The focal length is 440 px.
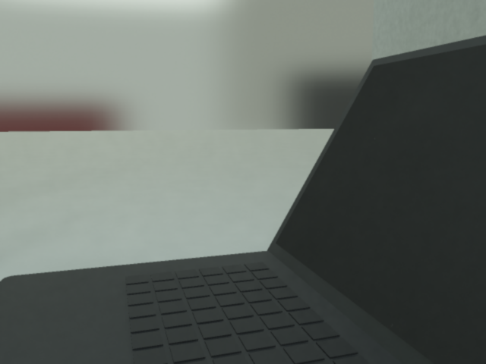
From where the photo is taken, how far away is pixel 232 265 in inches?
14.15

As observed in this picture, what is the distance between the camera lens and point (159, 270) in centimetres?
35.3

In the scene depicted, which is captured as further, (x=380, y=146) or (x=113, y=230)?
(x=113, y=230)

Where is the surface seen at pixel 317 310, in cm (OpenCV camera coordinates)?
(4.7, 8.1, 27.8)

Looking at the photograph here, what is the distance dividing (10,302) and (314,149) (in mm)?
1570

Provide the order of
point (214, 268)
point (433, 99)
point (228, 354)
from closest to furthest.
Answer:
point (228, 354)
point (433, 99)
point (214, 268)

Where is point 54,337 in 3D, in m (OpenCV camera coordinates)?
(-0.105, 0.087, 0.246)

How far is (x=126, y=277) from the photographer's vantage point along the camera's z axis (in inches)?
13.20

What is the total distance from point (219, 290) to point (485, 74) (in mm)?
220

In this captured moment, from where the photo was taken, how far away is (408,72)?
344 millimetres

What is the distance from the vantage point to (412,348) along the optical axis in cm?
21.7

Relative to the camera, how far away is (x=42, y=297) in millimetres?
301

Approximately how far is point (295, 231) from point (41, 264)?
0.767ft

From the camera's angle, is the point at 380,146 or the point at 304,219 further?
the point at 304,219

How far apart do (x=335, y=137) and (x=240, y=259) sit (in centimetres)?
13.7

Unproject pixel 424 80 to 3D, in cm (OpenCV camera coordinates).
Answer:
(13.1, -7.4, 32.0)

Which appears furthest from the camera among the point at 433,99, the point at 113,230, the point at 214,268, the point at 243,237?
the point at 113,230

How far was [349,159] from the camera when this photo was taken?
0.356 m

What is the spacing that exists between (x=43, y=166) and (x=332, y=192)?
1.057 meters

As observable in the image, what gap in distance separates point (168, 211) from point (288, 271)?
0.316 metres

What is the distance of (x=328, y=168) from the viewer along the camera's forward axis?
0.379 meters

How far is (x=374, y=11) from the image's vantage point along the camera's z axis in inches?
170.26

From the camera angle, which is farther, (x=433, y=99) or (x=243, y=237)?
(x=243, y=237)
